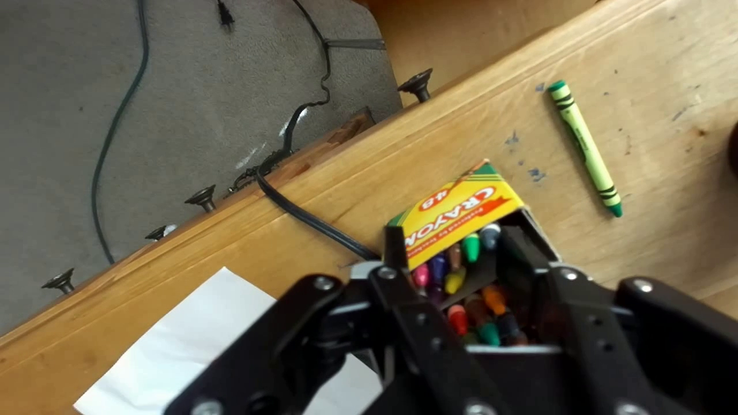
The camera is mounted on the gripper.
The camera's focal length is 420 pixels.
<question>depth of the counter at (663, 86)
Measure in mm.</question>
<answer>The counter at (663, 86) sits about 232 mm away.</answer>
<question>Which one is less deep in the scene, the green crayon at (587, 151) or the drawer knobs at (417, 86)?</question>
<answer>Going with the green crayon.</answer>
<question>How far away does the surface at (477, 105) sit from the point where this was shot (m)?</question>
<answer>Somewhere near 0.242 m.</answer>
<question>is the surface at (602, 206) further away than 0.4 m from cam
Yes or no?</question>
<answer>No.</answer>
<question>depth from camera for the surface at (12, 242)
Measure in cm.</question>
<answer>117.2 cm or so.</answer>
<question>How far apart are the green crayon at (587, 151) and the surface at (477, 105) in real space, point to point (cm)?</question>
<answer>That's roughly 6.7 cm.</answer>
